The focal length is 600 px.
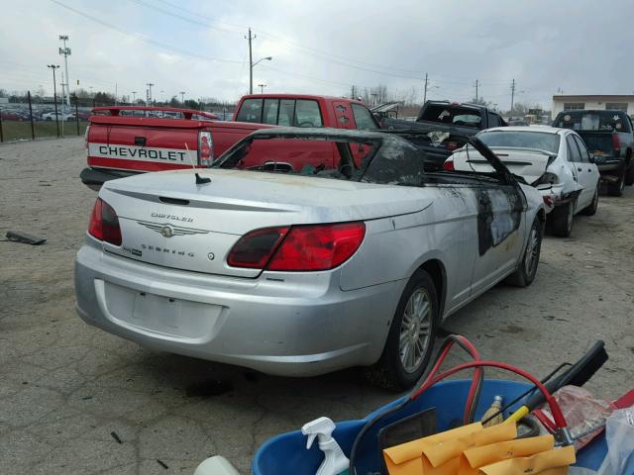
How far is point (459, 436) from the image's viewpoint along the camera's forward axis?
1868mm

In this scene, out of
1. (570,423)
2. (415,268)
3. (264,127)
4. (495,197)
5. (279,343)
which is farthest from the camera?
(264,127)

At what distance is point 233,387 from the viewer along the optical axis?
11.4 ft

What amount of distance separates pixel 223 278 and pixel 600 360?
5.42ft

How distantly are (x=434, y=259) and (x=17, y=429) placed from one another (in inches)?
94.2

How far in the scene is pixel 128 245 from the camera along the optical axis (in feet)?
10.3

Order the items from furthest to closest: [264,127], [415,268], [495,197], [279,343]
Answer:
1. [264,127]
2. [495,197]
3. [415,268]
4. [279,343]

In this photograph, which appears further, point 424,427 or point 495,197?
point 495,197

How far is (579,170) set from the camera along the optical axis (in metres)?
8.89

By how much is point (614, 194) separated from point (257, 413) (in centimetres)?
1337

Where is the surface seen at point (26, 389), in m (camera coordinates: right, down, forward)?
(-1.62, 0.85, 3.32)

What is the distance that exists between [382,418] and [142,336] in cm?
141

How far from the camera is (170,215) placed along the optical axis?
299cm

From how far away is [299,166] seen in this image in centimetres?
580

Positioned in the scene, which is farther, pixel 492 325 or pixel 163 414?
pixel 492 325

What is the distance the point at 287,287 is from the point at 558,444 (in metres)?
1.30

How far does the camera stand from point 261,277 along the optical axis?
2.80 meters

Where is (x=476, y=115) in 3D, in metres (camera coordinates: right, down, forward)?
(3.55, -2.71, 13.21)

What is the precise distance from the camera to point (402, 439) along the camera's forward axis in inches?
83.6

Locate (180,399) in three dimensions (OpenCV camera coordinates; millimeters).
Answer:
(-756, 899, 3307)

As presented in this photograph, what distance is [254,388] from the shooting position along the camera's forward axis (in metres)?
3.48

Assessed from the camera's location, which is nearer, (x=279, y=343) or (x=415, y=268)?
(x=279, y=343)

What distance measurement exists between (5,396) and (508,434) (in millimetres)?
2671
